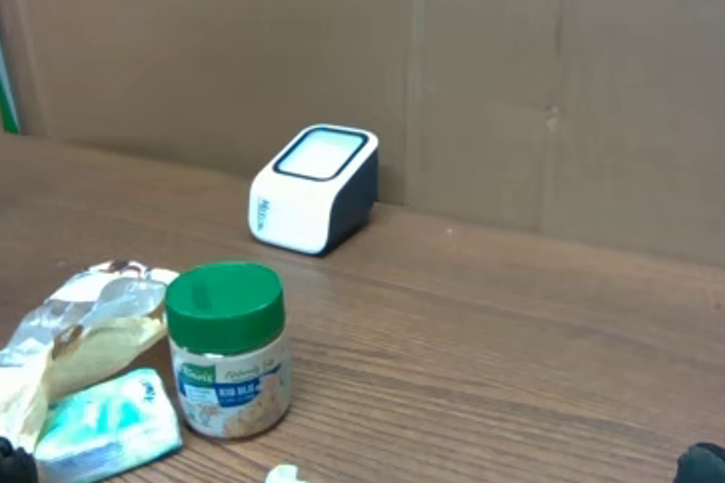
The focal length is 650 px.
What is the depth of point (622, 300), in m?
0.519
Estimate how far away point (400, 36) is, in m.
0.641
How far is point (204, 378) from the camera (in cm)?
35.1
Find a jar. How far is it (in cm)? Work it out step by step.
Location: (226, 318)
Edge pixels: (219, 265), (241, 435)
Size in pixels = sqrt((241 - 219)^2 + (435 - 265)^2) = 171 px
Physical size: about 9.8 cm
Depth = focal length * physical size / size in pixels = 650 * 9.8 / 171 = 37.3 cm
